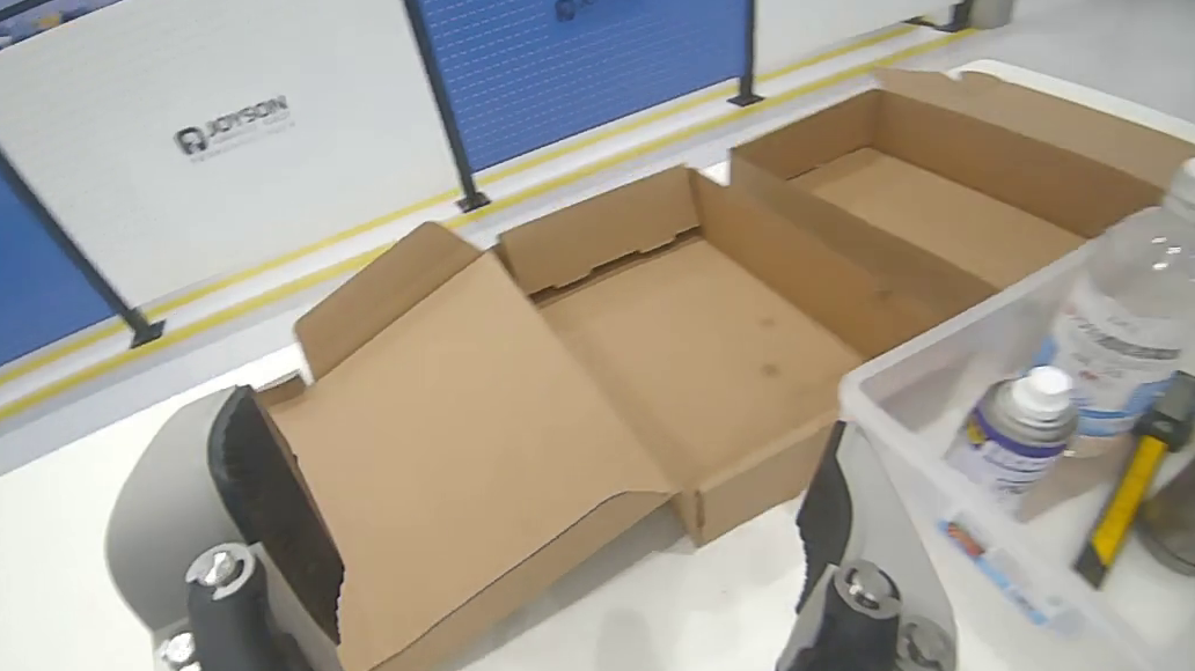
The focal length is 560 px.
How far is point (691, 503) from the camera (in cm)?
31.4
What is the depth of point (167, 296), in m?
2.271
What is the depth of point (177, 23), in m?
1.737
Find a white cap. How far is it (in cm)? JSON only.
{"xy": [1046, 389], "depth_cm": 25.7}
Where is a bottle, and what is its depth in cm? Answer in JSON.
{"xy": [1019, 427], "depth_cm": 26.2}
